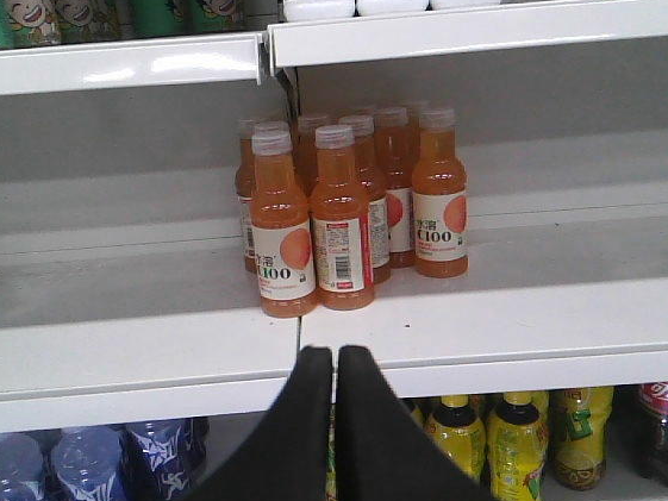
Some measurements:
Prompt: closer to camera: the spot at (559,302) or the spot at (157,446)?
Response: spot at (559,302)

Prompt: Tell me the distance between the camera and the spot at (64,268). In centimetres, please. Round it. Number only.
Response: 82

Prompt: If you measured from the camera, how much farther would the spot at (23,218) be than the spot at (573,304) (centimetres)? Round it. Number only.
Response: 22

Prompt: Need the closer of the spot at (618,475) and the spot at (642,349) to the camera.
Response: spot at (642,349)

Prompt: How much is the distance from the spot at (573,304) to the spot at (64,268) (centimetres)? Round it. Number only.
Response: 66

